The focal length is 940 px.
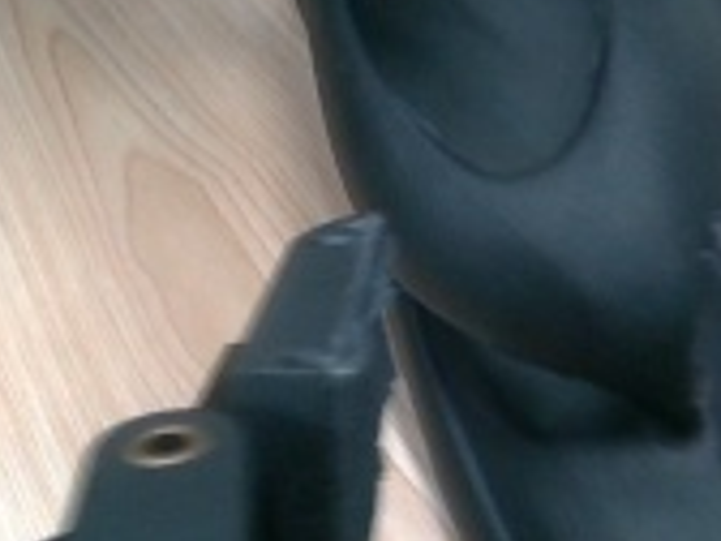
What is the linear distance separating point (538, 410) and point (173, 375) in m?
0.08

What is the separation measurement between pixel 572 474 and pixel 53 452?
4.41 inches

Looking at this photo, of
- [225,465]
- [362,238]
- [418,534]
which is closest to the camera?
[225,465]

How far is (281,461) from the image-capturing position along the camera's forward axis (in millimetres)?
74

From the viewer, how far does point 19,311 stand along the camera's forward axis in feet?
0.76

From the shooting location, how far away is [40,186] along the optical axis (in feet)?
0.82

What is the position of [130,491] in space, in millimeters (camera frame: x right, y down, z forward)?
(-15, 15, 67)

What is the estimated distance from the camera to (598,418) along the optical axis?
16.4 cm

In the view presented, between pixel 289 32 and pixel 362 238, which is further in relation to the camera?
pixel 289 32

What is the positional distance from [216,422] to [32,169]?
20.0 centimetres

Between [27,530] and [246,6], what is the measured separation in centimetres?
14.8

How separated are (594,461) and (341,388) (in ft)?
0.34

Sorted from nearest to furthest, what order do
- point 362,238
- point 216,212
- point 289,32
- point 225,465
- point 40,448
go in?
point 225,465
point 362,238
point 40,448
point 216,212
point 289,32

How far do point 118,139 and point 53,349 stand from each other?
6.0 centimetres

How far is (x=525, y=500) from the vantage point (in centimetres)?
16.5

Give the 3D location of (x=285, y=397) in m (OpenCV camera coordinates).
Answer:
(-0.005, 0.010, 0.073)

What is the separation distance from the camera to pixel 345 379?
7.4 cm

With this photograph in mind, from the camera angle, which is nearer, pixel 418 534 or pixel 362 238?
pixel 362 238

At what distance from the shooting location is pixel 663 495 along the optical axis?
0.16 m

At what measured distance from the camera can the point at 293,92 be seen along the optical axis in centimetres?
24.5

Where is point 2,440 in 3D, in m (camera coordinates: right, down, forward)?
(-0.077, 0.037, 0.214)

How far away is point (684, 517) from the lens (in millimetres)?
155

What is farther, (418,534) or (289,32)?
(289,32)
